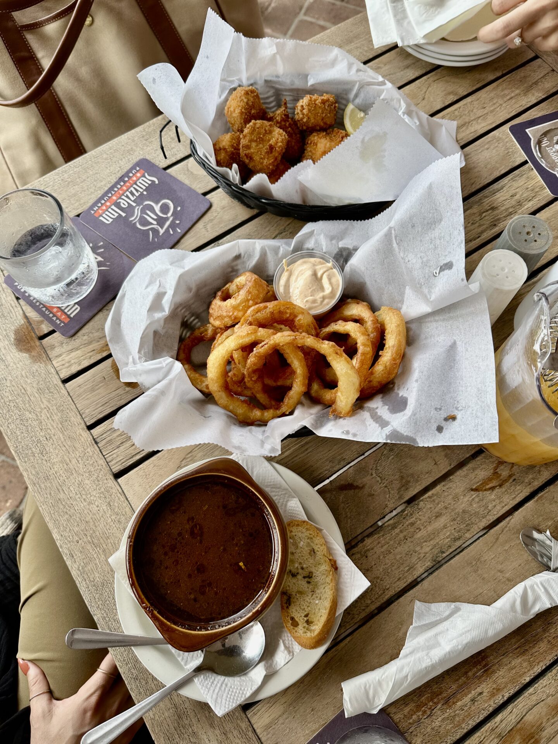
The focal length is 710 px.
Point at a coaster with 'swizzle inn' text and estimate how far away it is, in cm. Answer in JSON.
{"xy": [145, 210], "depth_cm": 78.6}
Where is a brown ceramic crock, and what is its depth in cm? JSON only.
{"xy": [258, 605], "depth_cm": 53.6}
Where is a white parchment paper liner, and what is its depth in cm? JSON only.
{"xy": [371, 274], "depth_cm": 69.7}
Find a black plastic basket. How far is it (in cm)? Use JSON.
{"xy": [288, 207], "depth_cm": 71.2}
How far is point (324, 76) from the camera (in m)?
0.77
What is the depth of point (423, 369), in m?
0.63
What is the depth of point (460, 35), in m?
0.82
